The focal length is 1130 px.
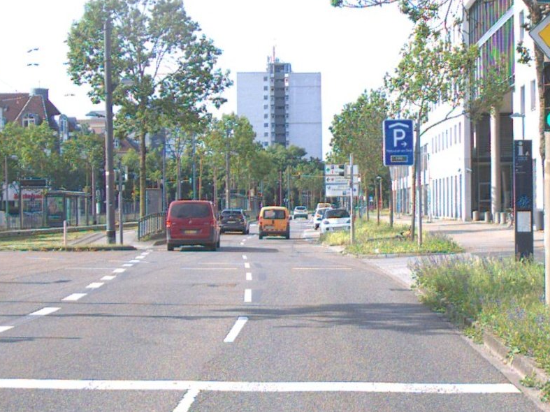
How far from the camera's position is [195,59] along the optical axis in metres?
57.1

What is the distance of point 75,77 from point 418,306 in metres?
40.1

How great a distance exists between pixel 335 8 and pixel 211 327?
17.3ft

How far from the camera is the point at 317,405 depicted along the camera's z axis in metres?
9.04

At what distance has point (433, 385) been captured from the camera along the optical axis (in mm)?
9941

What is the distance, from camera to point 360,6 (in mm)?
16922

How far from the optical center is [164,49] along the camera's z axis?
5404 centimetres

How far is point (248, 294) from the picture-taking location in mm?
20930

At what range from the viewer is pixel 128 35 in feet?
171

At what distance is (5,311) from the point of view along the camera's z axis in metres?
17.2

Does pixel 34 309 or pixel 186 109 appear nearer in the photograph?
pixel 34 309

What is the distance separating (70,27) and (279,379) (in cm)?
4565

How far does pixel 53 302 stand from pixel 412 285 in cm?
779

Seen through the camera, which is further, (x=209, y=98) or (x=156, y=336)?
(x=209, y=98)

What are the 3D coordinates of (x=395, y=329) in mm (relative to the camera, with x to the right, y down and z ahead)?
(1591, 1542, 14750)

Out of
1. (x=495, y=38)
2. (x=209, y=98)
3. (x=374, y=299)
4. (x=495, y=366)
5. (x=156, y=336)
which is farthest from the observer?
(x=495, y=38)

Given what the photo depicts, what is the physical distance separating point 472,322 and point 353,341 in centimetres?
213

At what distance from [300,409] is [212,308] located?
360 inches

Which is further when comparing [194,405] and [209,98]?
[209,98]

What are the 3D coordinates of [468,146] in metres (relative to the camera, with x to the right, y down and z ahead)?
(13.20, -3.89, 76.24)

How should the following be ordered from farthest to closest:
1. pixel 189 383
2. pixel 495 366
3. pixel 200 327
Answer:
pixel 200 327
pixel 495 366
pixel 189 383

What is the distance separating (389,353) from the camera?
39.7 ft

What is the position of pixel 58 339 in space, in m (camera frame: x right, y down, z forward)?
(-2.57, 1.51, 13.64)
